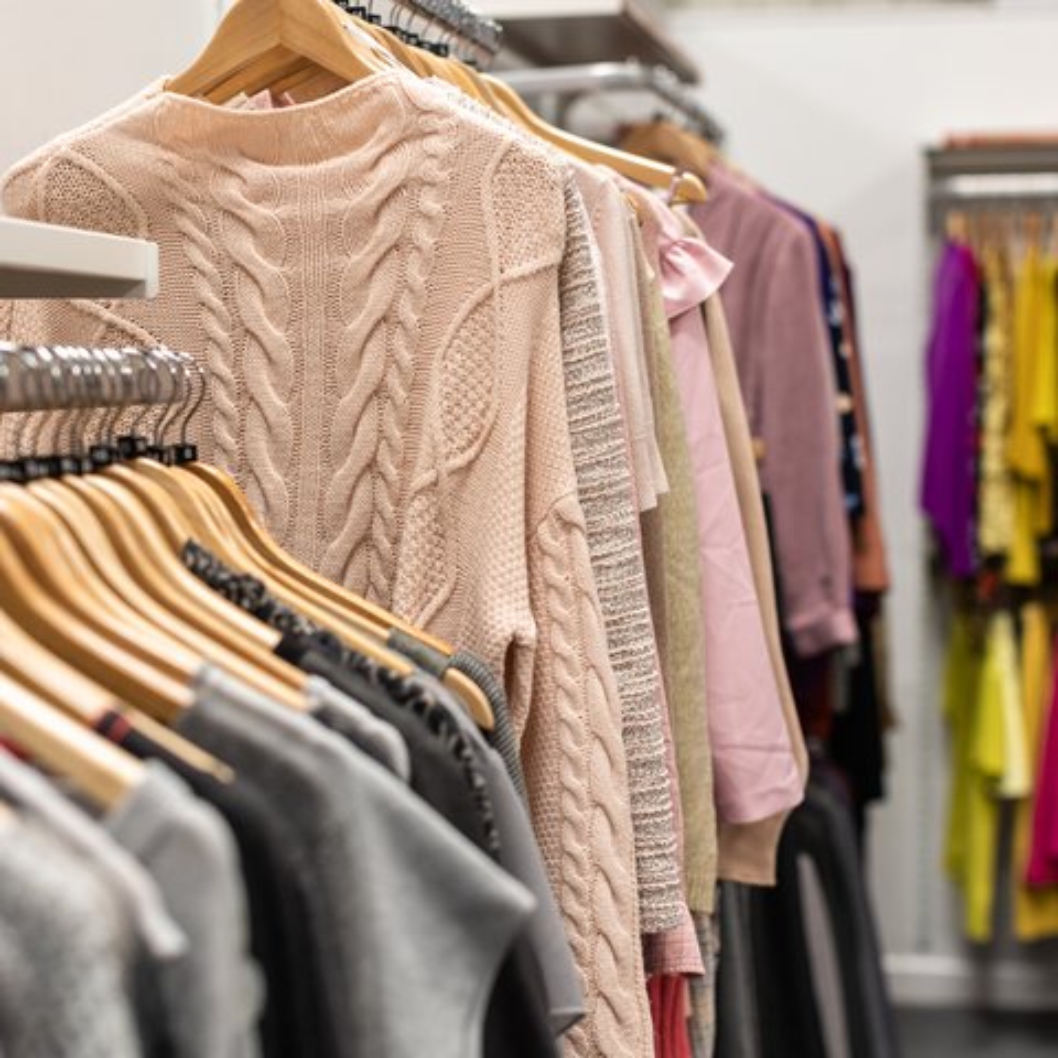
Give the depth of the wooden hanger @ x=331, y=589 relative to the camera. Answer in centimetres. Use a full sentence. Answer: The z-distance from the camera to the wooden hanger @ x=331, y=589 is 165.6 centimetres.
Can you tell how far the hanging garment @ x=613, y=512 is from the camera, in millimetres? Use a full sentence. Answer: The hanging garment @ x=613, y=512 has a depth from the camera of 1833 millimetres.
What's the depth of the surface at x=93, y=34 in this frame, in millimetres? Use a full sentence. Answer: The surface at x=93, y=34 appears at a camera distance of 2096 millimetres.
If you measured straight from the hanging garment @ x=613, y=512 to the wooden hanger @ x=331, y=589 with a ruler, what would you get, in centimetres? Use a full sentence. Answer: Taking depth into account, the hanging garment @ x=613, y=512 and the wooden hanger @ x=331, y=589 are 25.0 centimetres apart.
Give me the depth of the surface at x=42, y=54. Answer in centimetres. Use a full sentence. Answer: The camera sees the surface at x=42, y=54 at a depth of 201.5 centimetres.
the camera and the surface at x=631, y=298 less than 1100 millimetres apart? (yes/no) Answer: No
